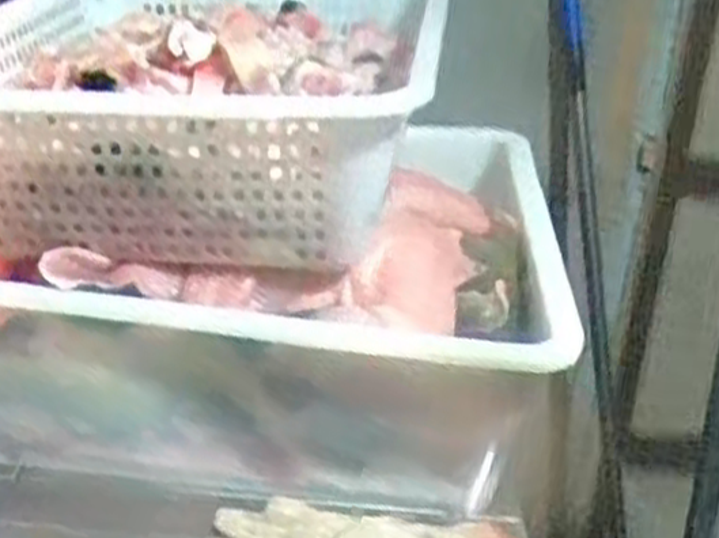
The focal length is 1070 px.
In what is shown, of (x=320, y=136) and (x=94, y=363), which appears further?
(x=94, y=363)

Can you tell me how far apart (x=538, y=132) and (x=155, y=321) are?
3.383 feet

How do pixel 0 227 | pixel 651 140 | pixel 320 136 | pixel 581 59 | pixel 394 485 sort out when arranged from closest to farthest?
pixel 320 136 < pixel 0 227 < pixel 394 485 < pixel 581 59 < pixel 651 140

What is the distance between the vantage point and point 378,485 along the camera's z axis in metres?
0.740

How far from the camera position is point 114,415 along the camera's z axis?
0.707 m

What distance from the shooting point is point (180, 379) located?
26.94 inches

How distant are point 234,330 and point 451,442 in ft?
0.545

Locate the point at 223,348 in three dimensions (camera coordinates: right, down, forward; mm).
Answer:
(-84, 49, 659)

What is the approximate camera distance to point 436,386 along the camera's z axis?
65.8 centimetres

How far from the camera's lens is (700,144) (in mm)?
1622

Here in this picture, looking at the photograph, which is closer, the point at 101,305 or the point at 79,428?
the point at 101,305

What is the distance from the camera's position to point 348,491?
2.447 ft

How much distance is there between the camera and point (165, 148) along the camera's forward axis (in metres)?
0.623

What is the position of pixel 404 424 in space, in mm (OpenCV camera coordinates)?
(29, 101, 690)

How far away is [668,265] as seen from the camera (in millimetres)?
1600

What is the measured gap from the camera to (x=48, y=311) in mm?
656

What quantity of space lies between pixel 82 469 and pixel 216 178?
0.791 ft

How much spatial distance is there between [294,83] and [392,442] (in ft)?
0.829

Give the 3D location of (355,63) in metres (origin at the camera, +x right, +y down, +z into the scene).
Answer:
(-0.003, -0.156, 0.818)

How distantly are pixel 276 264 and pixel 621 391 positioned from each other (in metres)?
1.176

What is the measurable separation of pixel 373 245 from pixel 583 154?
1084 millimetres

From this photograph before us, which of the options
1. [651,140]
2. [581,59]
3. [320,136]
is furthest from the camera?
[651,140]

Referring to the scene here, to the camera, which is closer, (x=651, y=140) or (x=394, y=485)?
(x=394, y=485)
